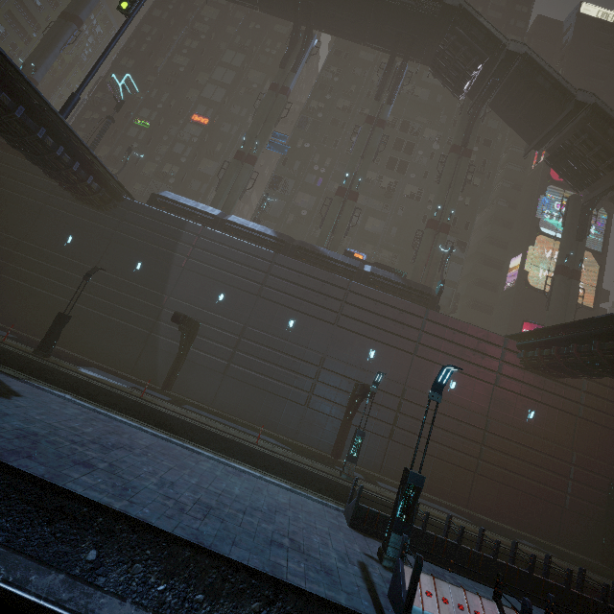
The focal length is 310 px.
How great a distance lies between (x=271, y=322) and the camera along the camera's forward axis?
2222cm

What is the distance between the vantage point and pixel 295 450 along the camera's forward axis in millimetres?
17641

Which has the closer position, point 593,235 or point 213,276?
point 213,276

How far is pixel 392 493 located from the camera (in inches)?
648

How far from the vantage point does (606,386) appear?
2191cm

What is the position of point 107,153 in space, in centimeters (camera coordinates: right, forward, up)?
(-2296, 3541, 1776)

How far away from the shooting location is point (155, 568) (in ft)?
19.1

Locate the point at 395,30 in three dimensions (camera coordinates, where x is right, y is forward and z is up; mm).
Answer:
(8690, 30062, 27103)

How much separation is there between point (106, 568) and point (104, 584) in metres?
0.25

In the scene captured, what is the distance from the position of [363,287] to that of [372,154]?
1597cm

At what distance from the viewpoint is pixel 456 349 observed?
2205 centimetres

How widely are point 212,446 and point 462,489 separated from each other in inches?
676

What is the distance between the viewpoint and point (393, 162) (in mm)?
38750

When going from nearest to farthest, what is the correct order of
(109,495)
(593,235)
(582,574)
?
(109,495)
(582,574)
(593,235)

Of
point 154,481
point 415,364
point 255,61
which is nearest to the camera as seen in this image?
point 154,481

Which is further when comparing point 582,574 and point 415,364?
point 415,364

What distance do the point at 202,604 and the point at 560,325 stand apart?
21193 mm

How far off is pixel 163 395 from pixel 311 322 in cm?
1062

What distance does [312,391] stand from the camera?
21.1 meters

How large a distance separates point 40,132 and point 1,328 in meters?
12.5

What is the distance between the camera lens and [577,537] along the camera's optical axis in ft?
64.7

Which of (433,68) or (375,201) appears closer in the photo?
(433,68)

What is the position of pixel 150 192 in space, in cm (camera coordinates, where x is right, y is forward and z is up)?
(-1791, 3506, 1309)
